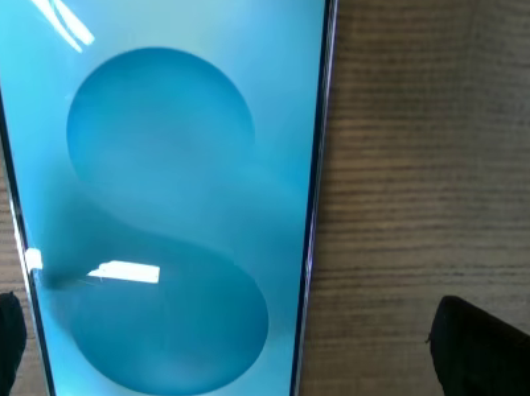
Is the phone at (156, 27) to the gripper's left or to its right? left
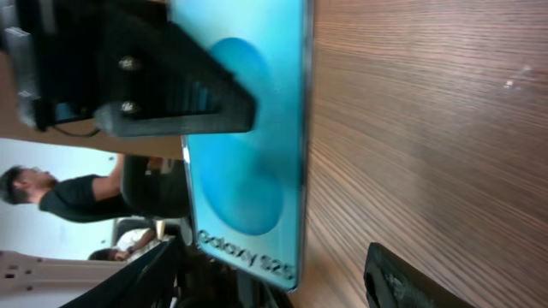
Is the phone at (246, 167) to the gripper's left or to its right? left
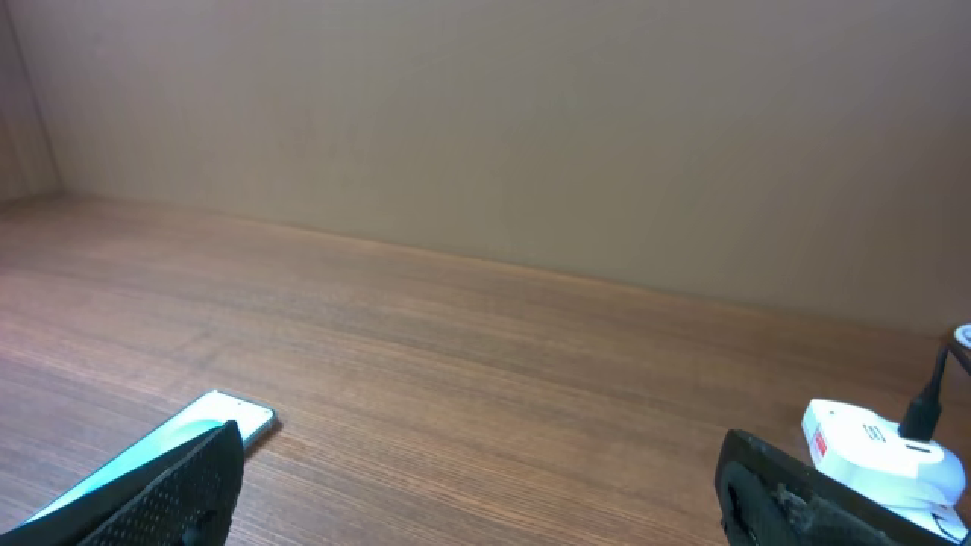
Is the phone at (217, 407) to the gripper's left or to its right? left
